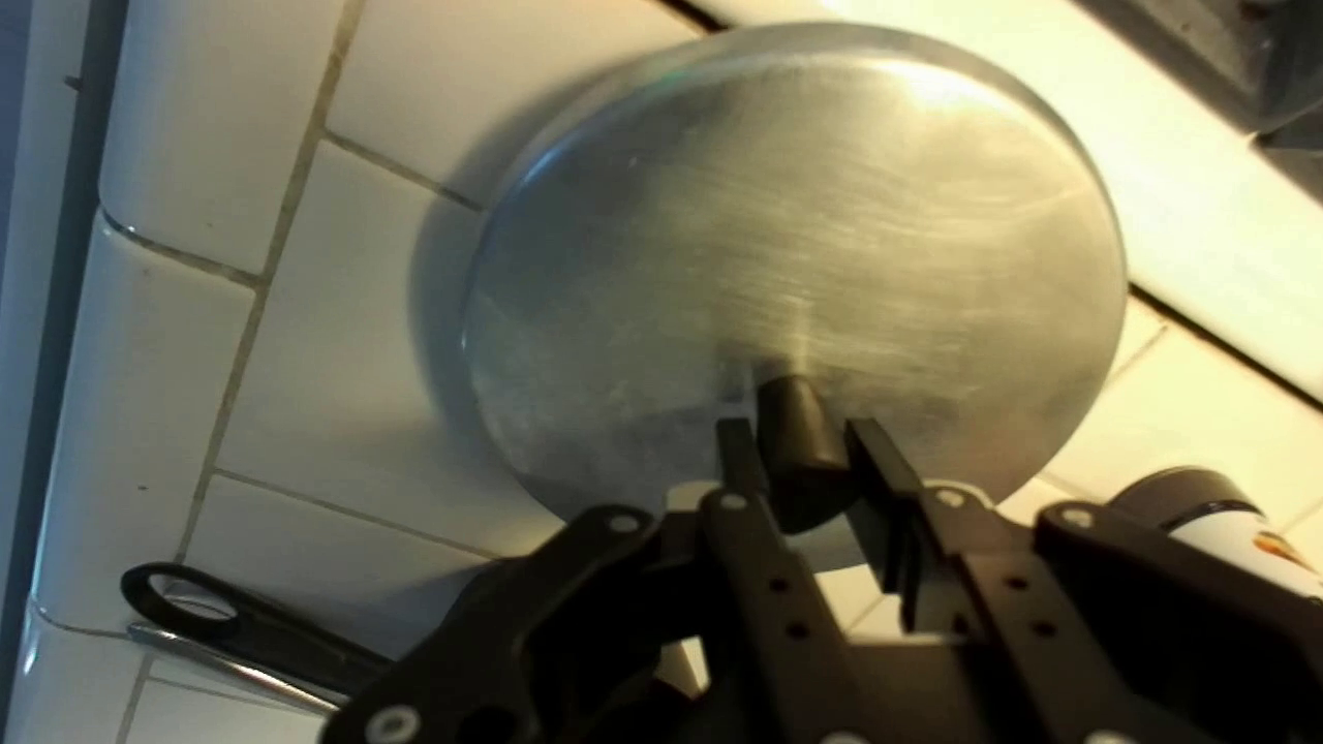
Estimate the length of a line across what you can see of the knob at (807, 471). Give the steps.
True size ≈ 3.4 cm
Opposite edges: (784, 376), (821, 524)
Size in pixels = sqrt((821 - 784)^2 + (524 - 376)^2) = 153 px
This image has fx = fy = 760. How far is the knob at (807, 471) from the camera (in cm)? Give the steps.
Distance = focal length * true size / size in pixels = 760 * 3.4 / 153 = 16.9 cm
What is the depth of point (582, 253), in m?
0.16
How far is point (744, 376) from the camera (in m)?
0.17
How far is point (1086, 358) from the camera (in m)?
0.17
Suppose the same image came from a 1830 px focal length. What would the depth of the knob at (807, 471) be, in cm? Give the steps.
Distance = focal length * true size / size in pixels = 1830 * 3.4 / 153 = 40.7 cm
